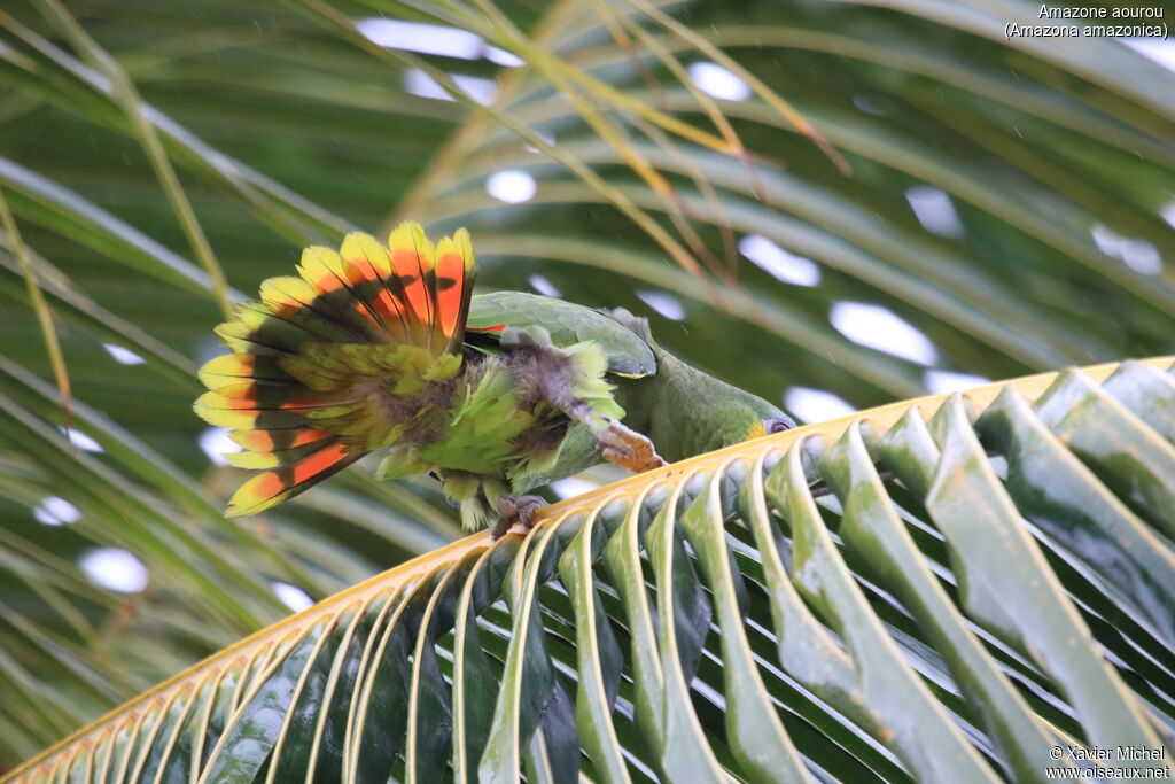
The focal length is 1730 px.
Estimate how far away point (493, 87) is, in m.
0.945
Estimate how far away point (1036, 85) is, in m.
0.795
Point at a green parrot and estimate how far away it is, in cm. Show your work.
Pixel: (449, 382)
Endpoints: (209, 363), (792, 425)
Span in the image = √((792 − 209)² + (425 − 363)²) = 586 px
Actual span ≈ 26.0 cm
Depth = focal length × actual span ÷ span in the image = 1730 × 26.0 ÷ 586 = 76.8 cm
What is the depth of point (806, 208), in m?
0.850
